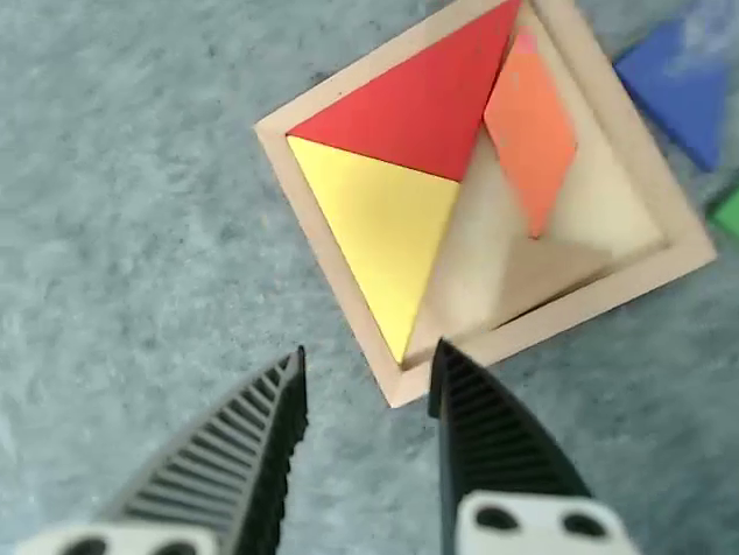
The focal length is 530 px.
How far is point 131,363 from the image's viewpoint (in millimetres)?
224

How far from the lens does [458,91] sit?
7.29 inches

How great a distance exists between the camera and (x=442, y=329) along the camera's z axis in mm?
190

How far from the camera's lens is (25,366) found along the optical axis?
237 mm

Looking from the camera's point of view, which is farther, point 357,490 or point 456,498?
point 357,490

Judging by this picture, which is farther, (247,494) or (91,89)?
(91,89)

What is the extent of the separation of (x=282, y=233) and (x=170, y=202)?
5.1 centimetres

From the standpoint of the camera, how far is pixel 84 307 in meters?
0.229

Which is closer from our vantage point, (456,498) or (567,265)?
(456,498)

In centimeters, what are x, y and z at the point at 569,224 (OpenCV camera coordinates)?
(6.8, -1.8, 18.1)

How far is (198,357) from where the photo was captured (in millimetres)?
217

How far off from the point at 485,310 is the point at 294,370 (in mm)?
93

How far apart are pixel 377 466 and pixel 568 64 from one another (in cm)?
15.8

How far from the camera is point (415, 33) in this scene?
0.189m

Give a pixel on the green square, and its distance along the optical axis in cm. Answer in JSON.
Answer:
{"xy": [731, 212], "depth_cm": 16.5}

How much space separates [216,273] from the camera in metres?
0.214

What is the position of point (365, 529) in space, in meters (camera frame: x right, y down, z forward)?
(-0.002, 0.097, 0.201)
